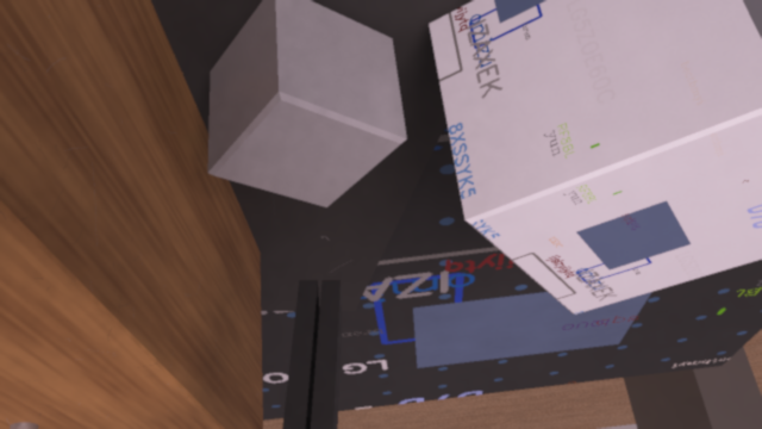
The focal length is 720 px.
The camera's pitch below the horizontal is 30 deg.
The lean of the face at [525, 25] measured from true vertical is 0 deg.
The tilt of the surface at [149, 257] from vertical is 0 deg.
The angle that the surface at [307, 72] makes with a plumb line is 0 deg.
